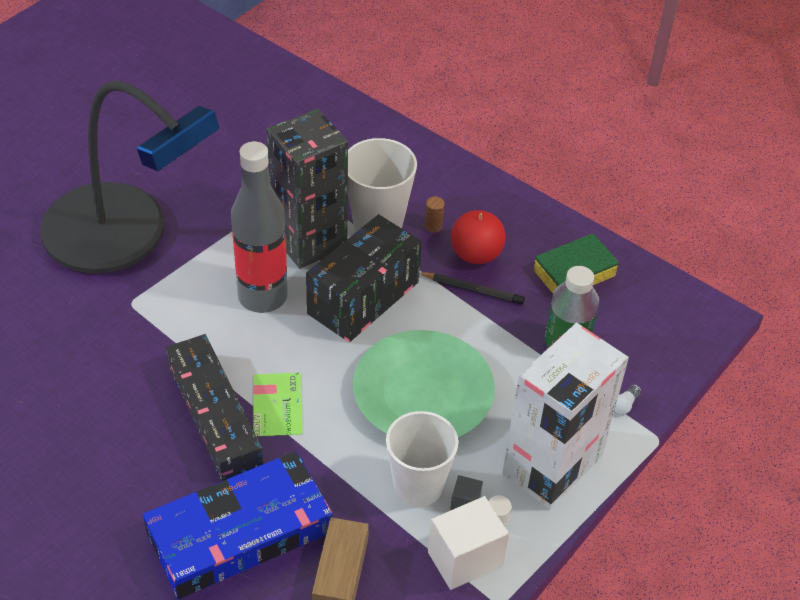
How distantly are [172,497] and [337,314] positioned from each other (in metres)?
0.284

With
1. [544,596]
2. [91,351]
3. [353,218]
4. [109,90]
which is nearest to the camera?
[109,90]

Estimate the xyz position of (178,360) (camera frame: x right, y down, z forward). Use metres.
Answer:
(-0.246, 0.067, 1.469)

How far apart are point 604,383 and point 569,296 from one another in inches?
7.22

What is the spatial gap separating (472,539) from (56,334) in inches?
22.09

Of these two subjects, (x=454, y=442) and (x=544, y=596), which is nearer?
(x=454, y=442)

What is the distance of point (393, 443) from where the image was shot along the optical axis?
1376mm

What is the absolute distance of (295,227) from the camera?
5.149ft

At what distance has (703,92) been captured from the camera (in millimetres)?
2954

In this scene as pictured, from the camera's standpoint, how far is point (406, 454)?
141.0 cm

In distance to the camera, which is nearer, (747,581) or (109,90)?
(109,90)

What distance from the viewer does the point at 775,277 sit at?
2590 mm

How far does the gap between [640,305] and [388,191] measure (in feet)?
1.097

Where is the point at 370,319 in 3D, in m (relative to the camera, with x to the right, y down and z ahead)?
(-0.035, 0.023, 1.555)

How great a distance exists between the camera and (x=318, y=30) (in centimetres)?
305.1

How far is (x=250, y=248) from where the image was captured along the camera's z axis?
4.877 ft

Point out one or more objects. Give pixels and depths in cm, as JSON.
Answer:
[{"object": "cup", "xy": [420, 450], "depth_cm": 141.2}, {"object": "pencil", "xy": [475, 287], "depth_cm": 159.5}]

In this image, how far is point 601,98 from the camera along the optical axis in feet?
9.606
